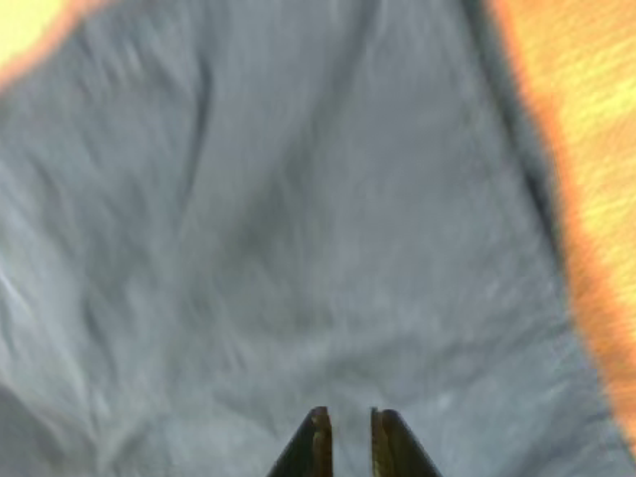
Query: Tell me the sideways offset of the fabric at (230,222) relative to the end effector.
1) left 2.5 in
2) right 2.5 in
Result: 1) left 2.5 in
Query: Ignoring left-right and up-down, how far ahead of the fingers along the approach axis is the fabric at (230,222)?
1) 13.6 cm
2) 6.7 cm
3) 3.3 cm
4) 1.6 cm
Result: 1) 13.6 cm
